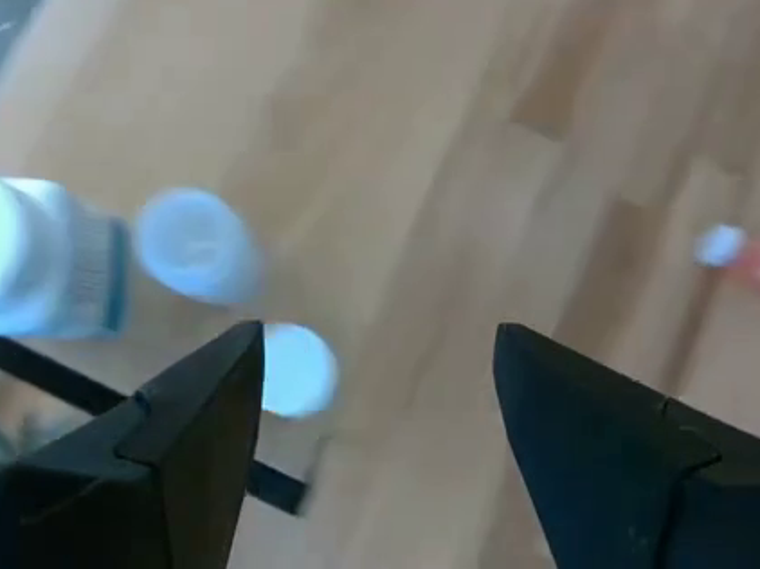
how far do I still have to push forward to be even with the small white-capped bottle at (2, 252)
5.2 cm

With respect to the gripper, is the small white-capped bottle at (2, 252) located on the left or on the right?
left

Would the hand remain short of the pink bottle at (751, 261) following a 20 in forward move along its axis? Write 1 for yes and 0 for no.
0

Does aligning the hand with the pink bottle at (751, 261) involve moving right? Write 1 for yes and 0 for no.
1

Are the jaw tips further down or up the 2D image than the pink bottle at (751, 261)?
down

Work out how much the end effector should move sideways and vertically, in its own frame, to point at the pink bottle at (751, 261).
right: 26.1 cm, down: 8.1 cm

